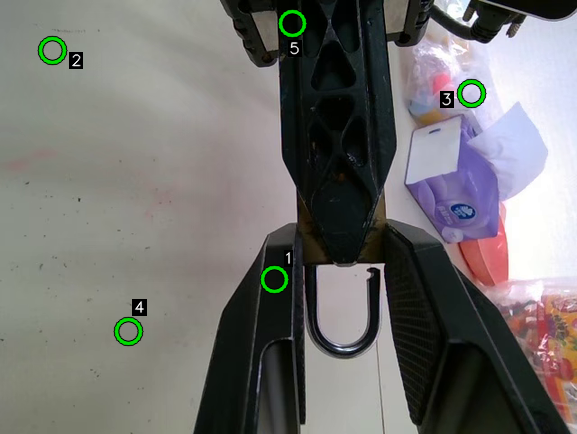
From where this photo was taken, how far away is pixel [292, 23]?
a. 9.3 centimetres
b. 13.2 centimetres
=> a
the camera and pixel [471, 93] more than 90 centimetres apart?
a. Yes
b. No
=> b
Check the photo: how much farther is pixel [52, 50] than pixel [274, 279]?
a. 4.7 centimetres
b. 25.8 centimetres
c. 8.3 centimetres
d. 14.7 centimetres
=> c
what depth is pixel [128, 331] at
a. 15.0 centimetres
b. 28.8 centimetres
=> a
